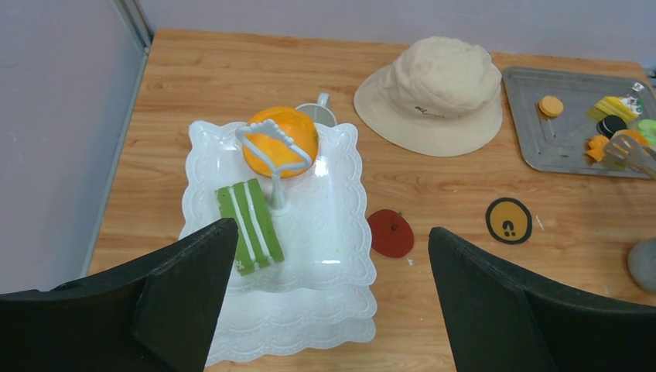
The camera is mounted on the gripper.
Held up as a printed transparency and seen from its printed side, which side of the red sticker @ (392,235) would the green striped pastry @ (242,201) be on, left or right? left
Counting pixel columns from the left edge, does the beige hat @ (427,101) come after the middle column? yes
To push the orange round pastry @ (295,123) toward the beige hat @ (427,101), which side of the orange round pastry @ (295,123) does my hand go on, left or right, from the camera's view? left
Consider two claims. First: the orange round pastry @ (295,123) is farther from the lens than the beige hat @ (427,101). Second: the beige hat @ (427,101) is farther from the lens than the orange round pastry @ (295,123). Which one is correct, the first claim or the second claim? the second claim
